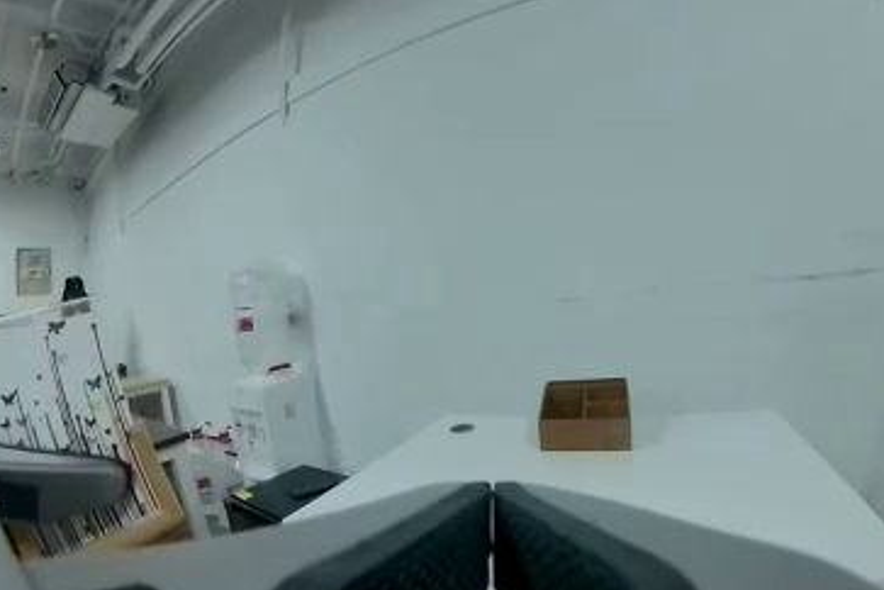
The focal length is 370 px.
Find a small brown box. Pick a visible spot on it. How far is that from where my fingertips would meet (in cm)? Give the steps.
Where the fingertips would meet: pixel (462, 477), depth ≈ 10.7 cm
Small brown box: pixel (583, 415), depth ≈ 76.7 cm
Forward = object depth - fingertip depth = 76.7 - 10.7 = 66.0 cm
Right of the fingertips ≈ 21.9 cm
Down from the fingertips ≈ 19.0 cm
Straight-line distance = √(forward² + right² + down²) = √(66.0² + 21.9² + 19.0²) = 72.1 cm
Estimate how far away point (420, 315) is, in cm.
135.6
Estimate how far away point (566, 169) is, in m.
1.129
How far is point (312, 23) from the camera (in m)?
1.559
